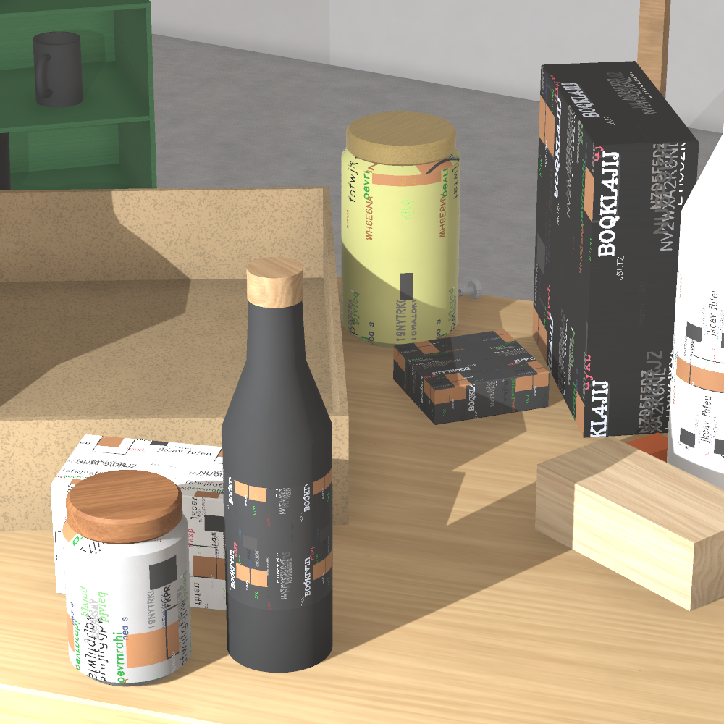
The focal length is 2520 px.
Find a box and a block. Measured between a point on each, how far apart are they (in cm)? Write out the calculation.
Box: at (470, 376), depth ≈ 169.7 cm
Block: at (636, 518), depth ≈ 147.9 cm
Difference across the image ≈ 12.0 cm
Depth difference = 169.7 - 147.9 = 21.8 cm
Straight-line distance = √(difference across the image² + depth difference²) = √(12.0² + 21.8²) = 24.9 cm
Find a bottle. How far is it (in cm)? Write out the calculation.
Position in the image: (277, 486)
Edges: (276, 257), (278, 672)
Span in pixels = √((278 - 276)² + (672 - 257)²) = 415 px
Actual span ≈ 23.5 cm
Depth = focal length · actual span / span in pixels = 2520 · 23.5 / 415 = 142.7 cm
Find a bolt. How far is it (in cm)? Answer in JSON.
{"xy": [471, 289], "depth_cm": 188.3}
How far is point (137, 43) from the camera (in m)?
3.63
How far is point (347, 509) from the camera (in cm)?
155.6
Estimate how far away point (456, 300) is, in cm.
181.8
